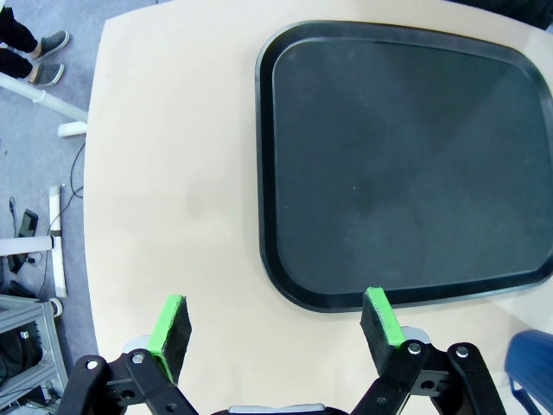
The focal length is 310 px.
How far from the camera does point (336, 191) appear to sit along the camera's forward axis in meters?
0.265

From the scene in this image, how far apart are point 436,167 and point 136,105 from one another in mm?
296

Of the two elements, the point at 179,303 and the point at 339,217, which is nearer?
the point at 179,303

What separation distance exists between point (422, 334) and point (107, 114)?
326 mm

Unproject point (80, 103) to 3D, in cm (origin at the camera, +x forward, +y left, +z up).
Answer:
(116.5, 88.3, 49.6)

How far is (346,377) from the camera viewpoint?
265mm

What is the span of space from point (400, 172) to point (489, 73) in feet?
0.551

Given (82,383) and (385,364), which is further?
(385,364)

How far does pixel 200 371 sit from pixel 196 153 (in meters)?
0.208

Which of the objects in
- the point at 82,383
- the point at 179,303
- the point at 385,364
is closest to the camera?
the point at 82,383

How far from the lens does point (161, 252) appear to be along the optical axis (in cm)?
27.5

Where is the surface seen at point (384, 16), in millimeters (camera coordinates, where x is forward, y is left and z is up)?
(270, -115, 206)

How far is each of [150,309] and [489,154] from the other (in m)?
0.368

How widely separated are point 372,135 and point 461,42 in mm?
158

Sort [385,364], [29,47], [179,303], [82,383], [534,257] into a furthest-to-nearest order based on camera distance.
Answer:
[29,47] → [534,257] → [179,303] → [385,364] → [82,383]

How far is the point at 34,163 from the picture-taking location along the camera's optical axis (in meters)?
1.161

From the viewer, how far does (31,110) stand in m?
1.175

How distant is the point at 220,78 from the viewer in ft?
0.906

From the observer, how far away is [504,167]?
0.258 meters

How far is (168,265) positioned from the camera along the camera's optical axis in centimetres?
27.5

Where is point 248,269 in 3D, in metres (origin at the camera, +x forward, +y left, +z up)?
(0.272, 0.024, -0.050)

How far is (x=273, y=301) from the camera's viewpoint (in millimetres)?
270

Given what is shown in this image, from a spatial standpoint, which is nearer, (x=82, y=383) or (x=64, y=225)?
(x=82, y=383)
